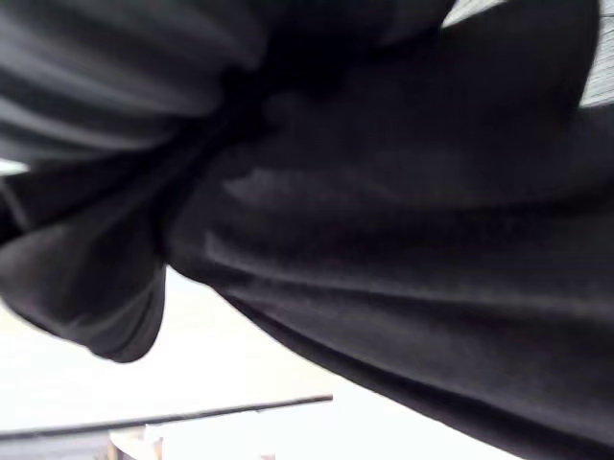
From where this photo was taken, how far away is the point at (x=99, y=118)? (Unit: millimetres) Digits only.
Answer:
49
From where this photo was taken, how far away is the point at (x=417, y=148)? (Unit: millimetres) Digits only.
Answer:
62
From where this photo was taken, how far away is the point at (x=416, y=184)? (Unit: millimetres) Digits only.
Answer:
63
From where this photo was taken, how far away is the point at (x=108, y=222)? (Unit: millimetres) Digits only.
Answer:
65
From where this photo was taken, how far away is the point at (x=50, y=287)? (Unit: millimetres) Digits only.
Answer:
64
